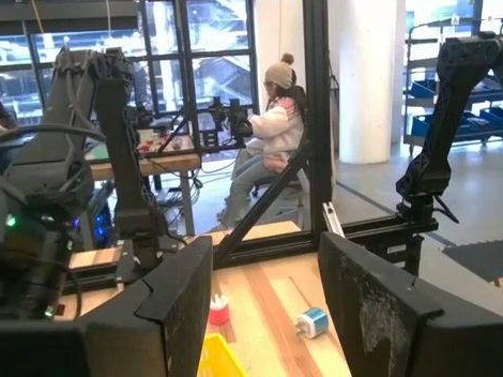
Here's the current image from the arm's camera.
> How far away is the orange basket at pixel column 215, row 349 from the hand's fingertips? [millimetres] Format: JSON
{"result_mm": 355}
